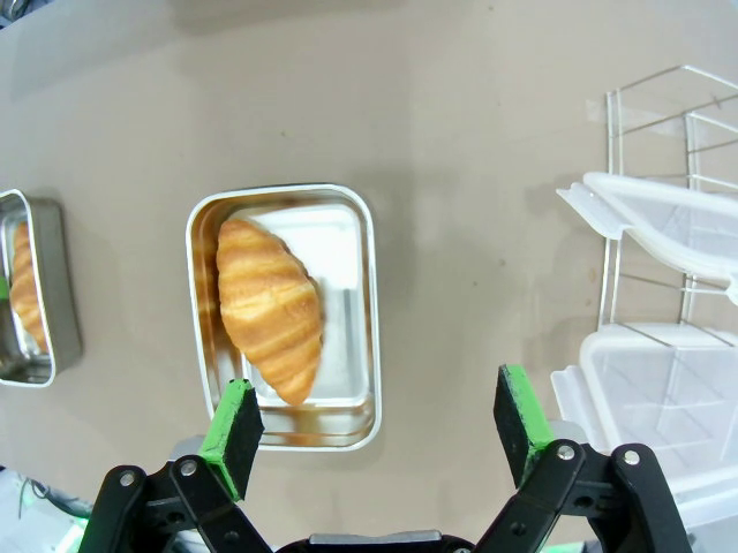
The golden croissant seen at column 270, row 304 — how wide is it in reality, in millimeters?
70 mm
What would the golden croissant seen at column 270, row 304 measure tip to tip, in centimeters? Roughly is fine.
12 cm end to end.
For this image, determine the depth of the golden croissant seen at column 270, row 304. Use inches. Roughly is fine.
The depth is 11 in.
